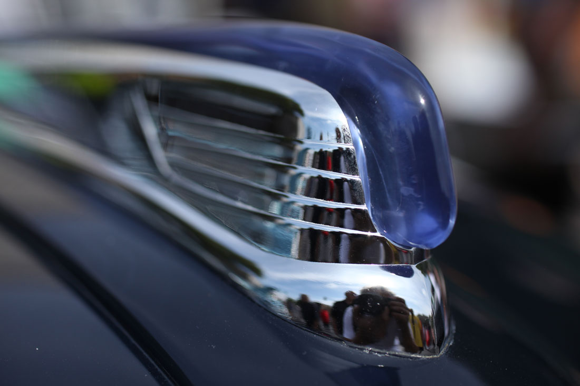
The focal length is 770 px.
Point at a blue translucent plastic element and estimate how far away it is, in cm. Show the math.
Pixel: (367, 110)
Edge pixels: (247, 22), (456, 201)
Apparent size = sqrt((456 - 247)^2 + (201 - 22)^2) = 275 px
Actual size: about 8.5 cm
Distance from the camera = focal length * actual size / apparent size = 770 * 8.5 / 275 = 23.8 cm
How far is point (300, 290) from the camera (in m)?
0.25
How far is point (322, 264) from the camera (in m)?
0.25
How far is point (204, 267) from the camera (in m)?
0.27
